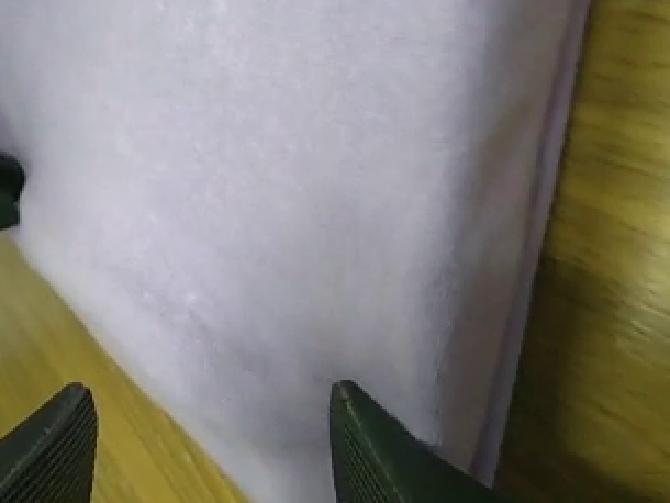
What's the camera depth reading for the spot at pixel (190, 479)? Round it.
Somewhere near 8 inches.
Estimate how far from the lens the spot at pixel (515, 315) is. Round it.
Estimated at 5 inches.
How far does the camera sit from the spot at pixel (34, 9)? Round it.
Estimated at 9 inches.
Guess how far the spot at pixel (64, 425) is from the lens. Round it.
5 inches.
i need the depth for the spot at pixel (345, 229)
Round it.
The camera is 5 inches from the spot at pixel (345, 229).
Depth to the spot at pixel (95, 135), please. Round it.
8 inches, roughly.
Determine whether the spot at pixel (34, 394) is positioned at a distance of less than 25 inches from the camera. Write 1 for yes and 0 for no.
1
